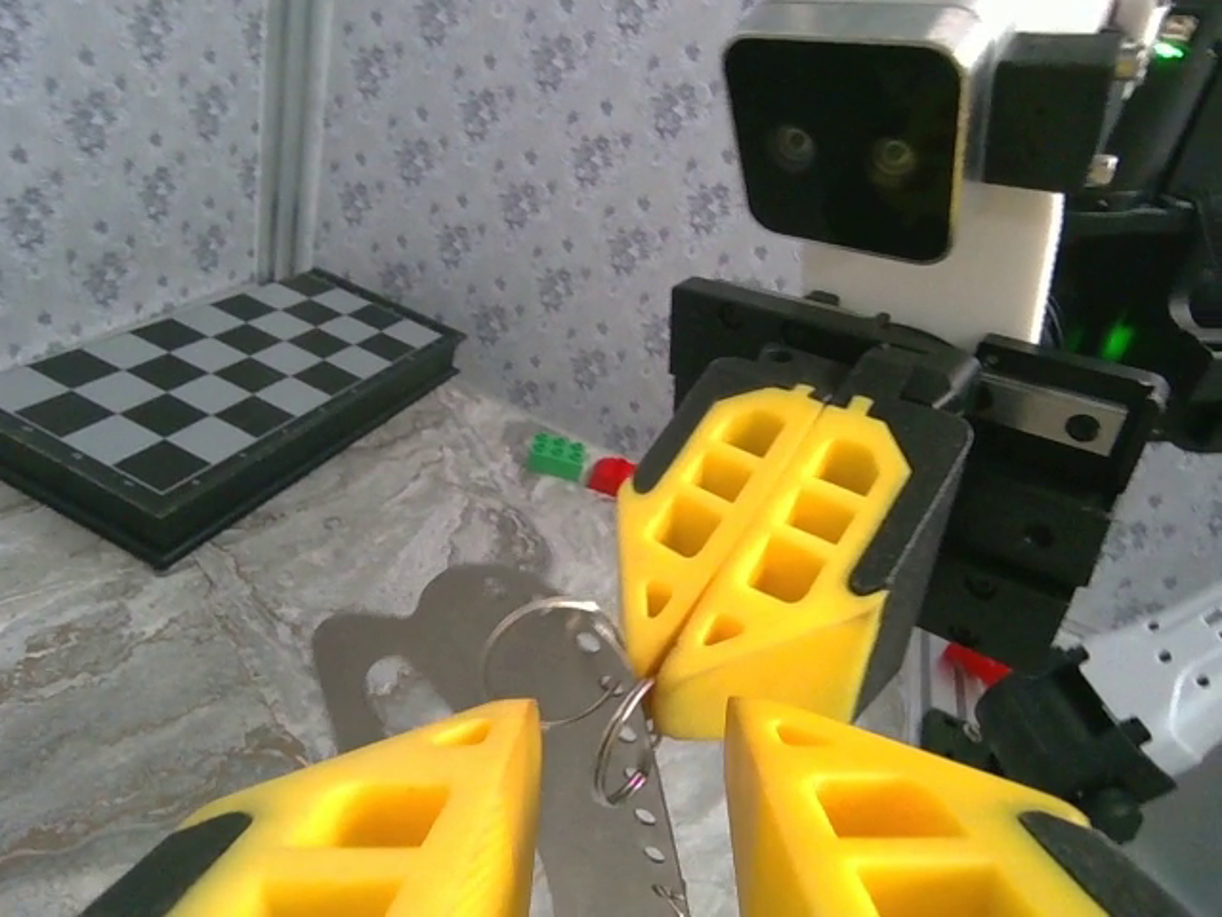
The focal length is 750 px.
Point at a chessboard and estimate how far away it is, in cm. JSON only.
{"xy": [155, 430], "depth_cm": 49.8}
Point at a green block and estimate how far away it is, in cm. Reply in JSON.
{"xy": [558, 457], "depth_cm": 65.7}
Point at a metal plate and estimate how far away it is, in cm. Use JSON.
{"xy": [608, 858], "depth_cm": 40.0}
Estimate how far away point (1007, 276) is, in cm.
14.4
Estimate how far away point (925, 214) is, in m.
0.131
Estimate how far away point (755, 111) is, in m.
0.133
